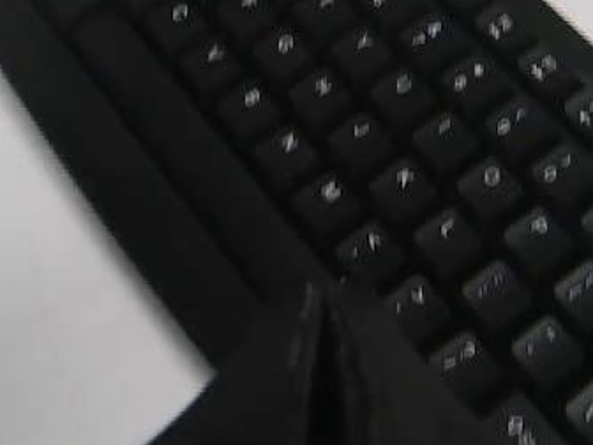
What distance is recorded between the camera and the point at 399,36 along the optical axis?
0.256 meters

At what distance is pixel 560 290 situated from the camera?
0.227m

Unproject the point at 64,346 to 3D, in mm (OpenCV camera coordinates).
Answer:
(-65, 34, 249)

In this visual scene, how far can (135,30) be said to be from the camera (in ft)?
0.865

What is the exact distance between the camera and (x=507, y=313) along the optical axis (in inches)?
8.90

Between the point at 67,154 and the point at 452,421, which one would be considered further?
the point at 67,154

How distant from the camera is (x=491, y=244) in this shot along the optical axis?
0.233m

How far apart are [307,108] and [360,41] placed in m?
0.027

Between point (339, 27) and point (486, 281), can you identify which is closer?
point (486, 281)

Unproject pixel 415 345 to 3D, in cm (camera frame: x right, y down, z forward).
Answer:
(3.0, 3.1, 22.6)

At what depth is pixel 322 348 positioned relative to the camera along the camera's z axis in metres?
0.098

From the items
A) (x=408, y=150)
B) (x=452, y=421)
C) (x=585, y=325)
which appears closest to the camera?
(x=452, y=421)

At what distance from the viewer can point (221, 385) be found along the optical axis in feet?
0.287

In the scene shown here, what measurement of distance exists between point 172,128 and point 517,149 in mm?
98

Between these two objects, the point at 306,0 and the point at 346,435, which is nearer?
the point at 346,435

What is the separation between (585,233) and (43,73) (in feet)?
0.538

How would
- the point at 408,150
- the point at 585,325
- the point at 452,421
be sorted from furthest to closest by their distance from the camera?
the point at 408,150 → the point at 585,325 → the point at 452,421

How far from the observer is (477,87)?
24.8cm

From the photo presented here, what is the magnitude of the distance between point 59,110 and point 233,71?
0.175ft

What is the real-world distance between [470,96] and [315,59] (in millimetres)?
47

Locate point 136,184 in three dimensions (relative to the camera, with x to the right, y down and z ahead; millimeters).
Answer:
(-46, -11, 249)

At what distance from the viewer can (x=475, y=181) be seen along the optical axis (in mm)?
239

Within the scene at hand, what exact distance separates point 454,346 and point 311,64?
0.092 m
